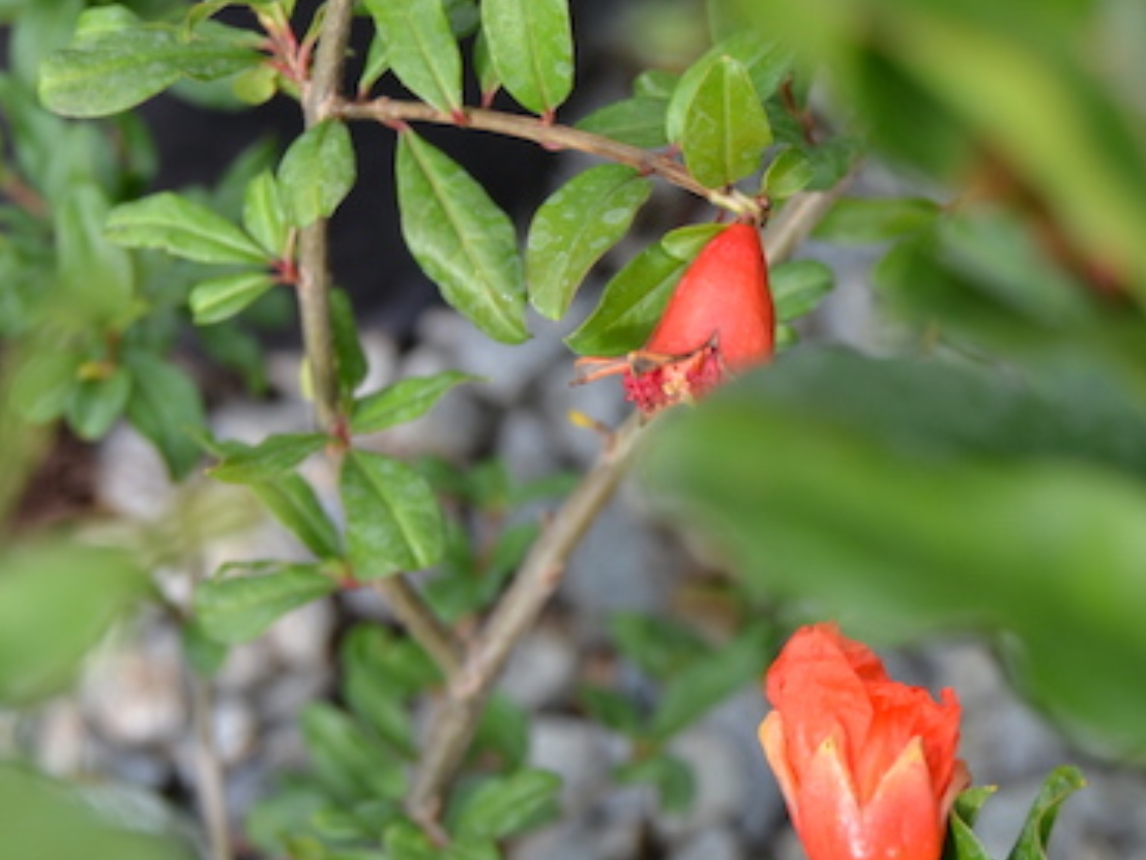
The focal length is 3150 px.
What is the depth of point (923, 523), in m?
0.200
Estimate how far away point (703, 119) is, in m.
0.345
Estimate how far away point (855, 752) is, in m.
0.331
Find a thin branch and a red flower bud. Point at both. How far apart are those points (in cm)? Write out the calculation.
Thin branch: at (541, 138), depth ≈ 36.4 cm
Red flower bud: at (861, 765), depth ≈ 33.1 cm
Gap in the image plane ≈ 7.9 cm
Depth gap = 36.4 - 33.1 = 3.3 cm
Distance = √(gap in the image plane² + depth gap²) = √(7.9² + 3.3²) = 8.6 cm
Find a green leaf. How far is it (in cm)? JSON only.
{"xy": [1017, 557], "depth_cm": 20.2}
